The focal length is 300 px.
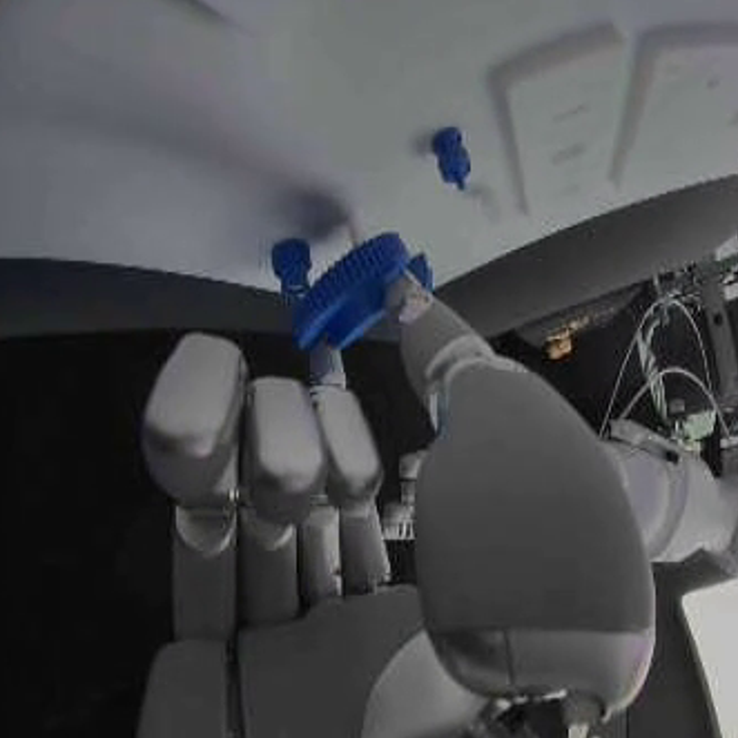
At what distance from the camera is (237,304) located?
213 millimetres

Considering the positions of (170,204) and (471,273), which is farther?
(471,273)

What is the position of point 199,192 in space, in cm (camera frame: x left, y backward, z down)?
(6.9, -10.7, -5.9)

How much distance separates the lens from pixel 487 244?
0.721ft

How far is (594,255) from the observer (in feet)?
0.96

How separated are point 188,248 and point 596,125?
0.664 ft

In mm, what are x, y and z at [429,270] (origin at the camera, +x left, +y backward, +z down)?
(-42, -209, -57)

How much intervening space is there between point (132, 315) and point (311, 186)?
0.14 metres

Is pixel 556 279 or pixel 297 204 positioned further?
pixel 556 279

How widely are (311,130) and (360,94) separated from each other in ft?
0.07

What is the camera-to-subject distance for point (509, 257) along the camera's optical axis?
26.9 cm

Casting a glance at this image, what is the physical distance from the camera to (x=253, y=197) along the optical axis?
0.12 m

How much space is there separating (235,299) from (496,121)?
0.598ft

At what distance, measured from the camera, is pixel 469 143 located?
0.12 metres

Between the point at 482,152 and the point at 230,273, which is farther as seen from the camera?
the point at 230,273

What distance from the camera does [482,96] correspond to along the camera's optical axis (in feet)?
0.32

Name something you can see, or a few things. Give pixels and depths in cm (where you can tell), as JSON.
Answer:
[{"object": "board", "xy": [132, 108]}, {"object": "gear", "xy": [362, 286]}, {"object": "small blue peg", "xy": [290, 264], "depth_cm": 15.8}]

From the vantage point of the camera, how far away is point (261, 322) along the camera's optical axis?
0.837ft
